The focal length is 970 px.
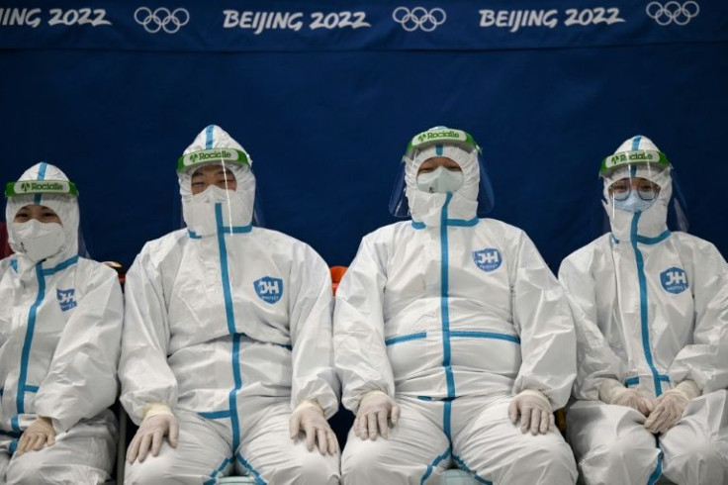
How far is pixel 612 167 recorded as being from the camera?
13.6 ft

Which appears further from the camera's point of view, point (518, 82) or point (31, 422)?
point (518, 82)

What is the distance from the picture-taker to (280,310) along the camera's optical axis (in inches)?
149

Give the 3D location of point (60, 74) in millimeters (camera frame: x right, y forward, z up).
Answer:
(-1515, 4828, 838)

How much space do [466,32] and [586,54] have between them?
62 centimetres

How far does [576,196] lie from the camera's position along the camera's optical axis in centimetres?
483

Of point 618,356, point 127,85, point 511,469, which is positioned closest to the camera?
point 511,469

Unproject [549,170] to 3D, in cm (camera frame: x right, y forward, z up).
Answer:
(93, 485, 36)

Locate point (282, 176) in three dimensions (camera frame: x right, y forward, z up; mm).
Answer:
(-408, 4832, 329)

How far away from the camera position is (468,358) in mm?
3615

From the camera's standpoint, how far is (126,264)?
4809 millimetres

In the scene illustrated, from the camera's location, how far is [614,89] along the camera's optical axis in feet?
16.0

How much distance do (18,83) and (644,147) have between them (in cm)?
303

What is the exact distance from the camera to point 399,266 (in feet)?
12.8

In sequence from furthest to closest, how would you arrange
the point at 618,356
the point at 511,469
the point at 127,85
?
1. the point at 127,85
2. the point at 618,356
3. the point at 511,469

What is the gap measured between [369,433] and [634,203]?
1588 millimetres

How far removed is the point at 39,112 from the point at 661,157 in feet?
9.77

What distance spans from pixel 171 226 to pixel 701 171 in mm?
2661

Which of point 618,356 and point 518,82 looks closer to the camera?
point 618,356

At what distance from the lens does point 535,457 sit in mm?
3207

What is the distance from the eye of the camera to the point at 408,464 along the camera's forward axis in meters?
3.27

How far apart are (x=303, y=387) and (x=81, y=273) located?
3.49 ft

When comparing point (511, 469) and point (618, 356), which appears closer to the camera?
point (511, 469)
